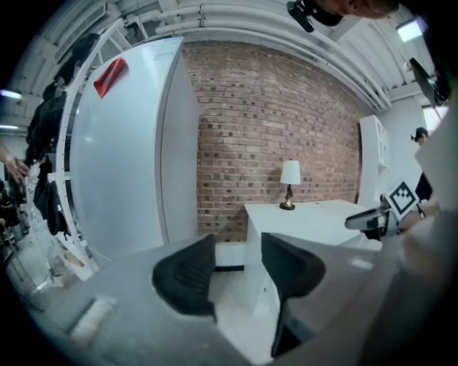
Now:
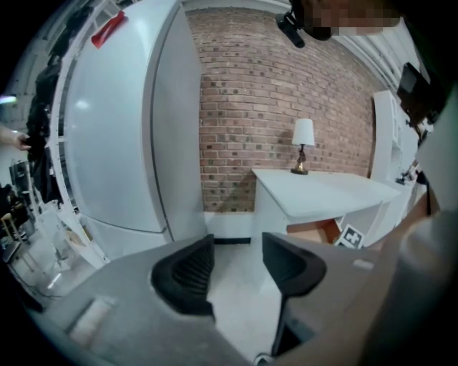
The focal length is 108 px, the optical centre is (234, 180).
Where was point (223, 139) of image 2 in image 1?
[218, 178]
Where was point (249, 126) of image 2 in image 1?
[242, 167]
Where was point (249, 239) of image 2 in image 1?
[242, 267]
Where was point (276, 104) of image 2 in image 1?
[267, 145]
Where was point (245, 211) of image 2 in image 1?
[238, 242]
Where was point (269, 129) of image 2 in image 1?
[260, 168]
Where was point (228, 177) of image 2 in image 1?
[222, 212]
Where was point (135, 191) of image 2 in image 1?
[153, 247]
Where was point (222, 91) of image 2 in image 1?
[218, 133]
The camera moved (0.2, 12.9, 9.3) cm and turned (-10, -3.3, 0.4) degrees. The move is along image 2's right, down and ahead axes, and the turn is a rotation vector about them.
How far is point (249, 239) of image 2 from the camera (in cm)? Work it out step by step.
Same point in image 1: (242, 267)
Lens distortion: too large to triangulate
Depth by eye ≈ 93.8 cm
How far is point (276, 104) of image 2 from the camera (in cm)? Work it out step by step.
Same point in image 1: (267, 145)
Lens distortion: too large to triangulate
Depth by eye ≈ 66.7 cm
